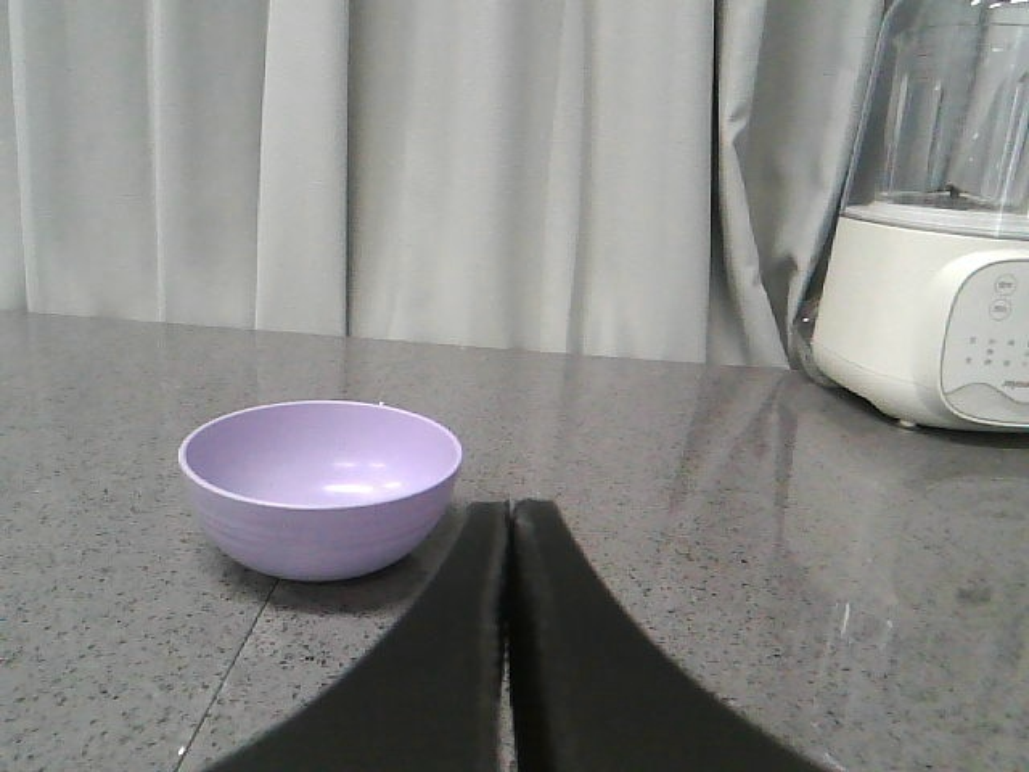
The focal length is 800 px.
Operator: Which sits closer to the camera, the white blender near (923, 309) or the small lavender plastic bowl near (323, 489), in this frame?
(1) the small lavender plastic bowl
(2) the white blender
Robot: (1)
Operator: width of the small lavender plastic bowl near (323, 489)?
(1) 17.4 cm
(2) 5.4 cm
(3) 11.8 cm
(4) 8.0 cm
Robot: (3)
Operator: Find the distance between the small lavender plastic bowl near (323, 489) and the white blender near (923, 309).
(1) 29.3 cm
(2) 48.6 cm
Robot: (2)
